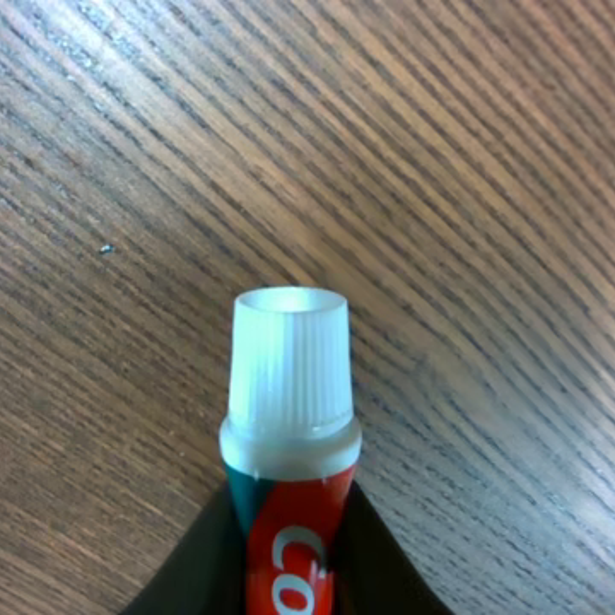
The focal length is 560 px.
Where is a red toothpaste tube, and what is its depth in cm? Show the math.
Position in the image: (291, 433)
Endpoints: (222, 451), (359, 451)
Size in the image = 359 − 222 = 137 px
Physical size ≈ 1.9 cm
Distance from the camera = focal length × physical size / size in the image = 560 × 1.9 / 137 = 7.8 cm
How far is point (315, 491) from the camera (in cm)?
7.3
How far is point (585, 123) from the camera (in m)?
0.087
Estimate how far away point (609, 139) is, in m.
0.088
